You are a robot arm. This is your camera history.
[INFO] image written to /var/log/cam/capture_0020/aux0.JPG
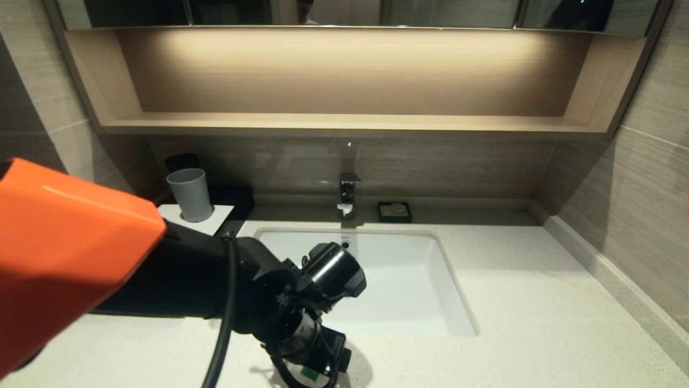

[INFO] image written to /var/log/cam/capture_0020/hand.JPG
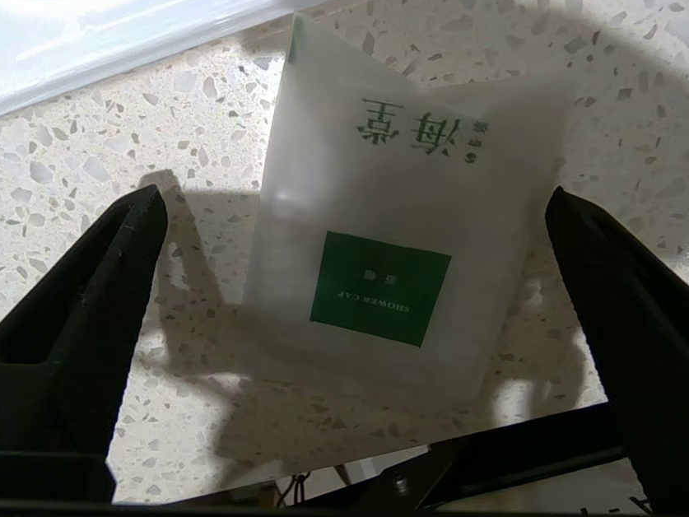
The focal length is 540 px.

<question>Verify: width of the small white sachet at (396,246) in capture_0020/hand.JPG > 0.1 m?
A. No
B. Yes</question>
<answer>A</answer>
